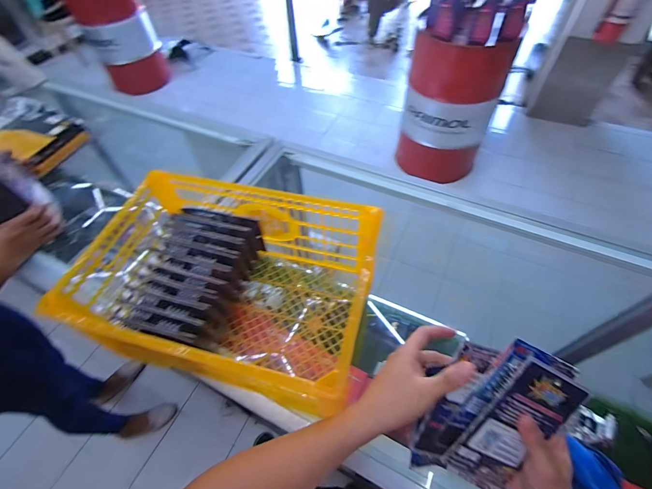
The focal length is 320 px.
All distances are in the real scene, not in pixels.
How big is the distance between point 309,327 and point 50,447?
55.15 inches

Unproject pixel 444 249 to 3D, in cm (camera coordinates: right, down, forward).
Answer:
(64.6, 2.6, 174.7)

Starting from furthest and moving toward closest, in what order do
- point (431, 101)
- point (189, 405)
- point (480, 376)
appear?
point (431, 101) > point (189, 405) > point (480, 376)

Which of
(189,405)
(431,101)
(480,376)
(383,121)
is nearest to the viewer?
(480,376)

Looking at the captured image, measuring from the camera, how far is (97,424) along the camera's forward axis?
4.200 feet

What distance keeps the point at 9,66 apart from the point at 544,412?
1778 mm

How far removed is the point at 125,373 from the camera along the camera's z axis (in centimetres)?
148.5

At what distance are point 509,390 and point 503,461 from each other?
0.105 m

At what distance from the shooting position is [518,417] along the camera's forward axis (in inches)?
14.43

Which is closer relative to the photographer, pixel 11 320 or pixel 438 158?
pixel 11 320

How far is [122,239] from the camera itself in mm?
523

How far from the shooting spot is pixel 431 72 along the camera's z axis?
1.662 metres

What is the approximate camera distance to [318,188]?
6.242 ft

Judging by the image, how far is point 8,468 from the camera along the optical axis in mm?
1252

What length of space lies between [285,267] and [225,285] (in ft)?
0.489

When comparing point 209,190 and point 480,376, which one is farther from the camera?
point 209,190

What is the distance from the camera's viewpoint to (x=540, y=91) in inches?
89.74

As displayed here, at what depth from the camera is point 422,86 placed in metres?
1.741

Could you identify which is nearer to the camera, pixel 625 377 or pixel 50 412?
pixel 50 412

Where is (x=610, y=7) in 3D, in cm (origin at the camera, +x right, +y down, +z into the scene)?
(157.3, -130.9, 177.5)

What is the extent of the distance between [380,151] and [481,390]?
2250 millimetres

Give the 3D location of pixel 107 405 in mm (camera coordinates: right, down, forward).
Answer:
(-947, 696, 1391)

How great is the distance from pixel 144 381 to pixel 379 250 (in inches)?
54.16
